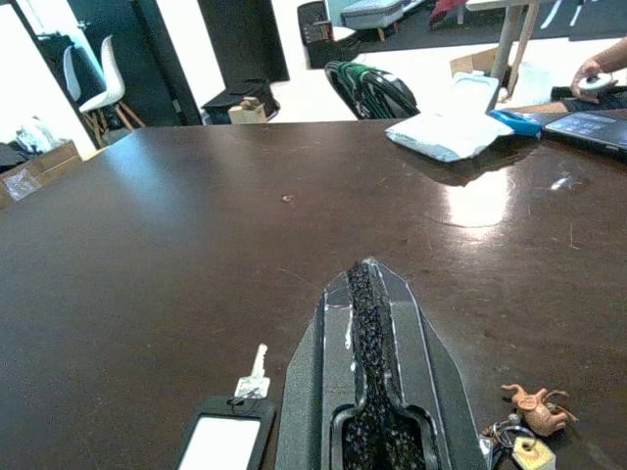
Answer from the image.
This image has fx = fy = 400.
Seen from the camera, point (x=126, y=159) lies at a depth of 80.7 cm.
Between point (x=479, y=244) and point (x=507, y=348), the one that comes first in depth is point (x=507, y=348).
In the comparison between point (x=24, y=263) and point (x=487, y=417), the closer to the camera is point (x=487, y=417).
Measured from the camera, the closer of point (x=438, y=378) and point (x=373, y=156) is point (x=438, y=378).
